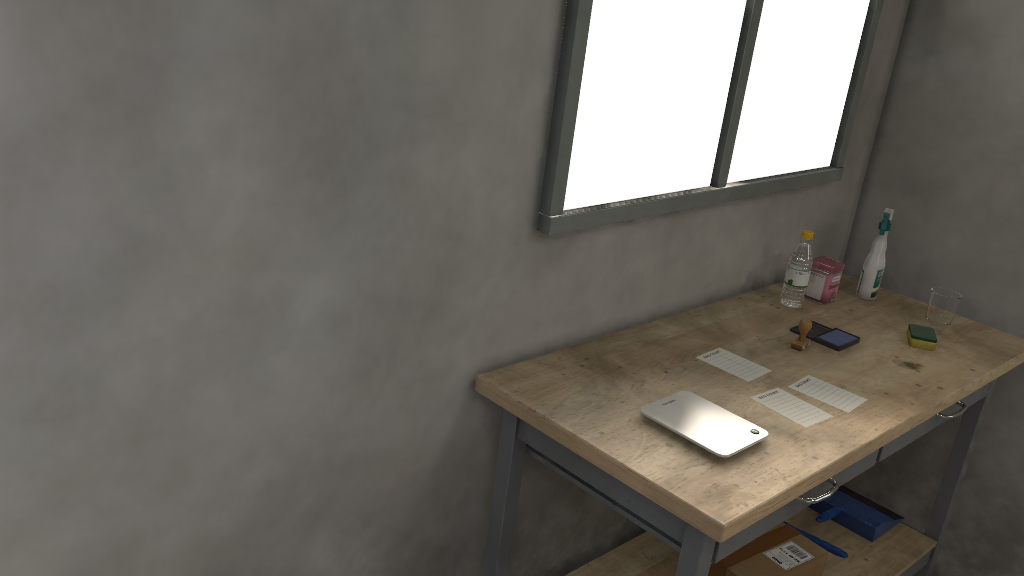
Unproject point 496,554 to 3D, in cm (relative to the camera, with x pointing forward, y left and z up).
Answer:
(219.9, 3.5, -61.0)

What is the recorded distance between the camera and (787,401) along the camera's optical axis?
2123mm

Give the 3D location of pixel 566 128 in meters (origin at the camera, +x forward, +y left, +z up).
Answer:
(1.946, -0.110, 0.323)

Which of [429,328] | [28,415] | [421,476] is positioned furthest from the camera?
[421,476]

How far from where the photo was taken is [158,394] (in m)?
1.548

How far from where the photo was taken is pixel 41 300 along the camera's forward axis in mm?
1365

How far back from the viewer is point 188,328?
1.544 m

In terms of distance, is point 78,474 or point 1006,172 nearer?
point 78,474

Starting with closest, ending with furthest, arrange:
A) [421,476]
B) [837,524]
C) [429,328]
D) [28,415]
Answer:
[28,415] < [429,328] < [421,476] < [837,524]

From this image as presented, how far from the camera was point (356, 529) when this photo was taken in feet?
6.489

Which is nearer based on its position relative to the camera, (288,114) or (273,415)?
(288,114)

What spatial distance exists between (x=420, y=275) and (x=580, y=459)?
0.500 metres

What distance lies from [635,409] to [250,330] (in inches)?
32.11

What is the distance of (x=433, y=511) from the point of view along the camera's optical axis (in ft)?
6.987

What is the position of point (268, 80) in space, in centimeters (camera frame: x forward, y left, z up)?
(149.1, 37.8, 32.2)

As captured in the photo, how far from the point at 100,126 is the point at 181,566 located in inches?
31.64

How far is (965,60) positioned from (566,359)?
60.52 inches

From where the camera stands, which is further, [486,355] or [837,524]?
[837,524]

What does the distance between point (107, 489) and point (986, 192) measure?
2440 millimetres

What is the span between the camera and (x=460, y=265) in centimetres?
192.2

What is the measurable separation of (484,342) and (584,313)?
12.45 inches

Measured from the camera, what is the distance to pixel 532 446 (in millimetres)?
2059

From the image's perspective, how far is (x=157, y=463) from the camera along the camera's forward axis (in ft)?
5.221
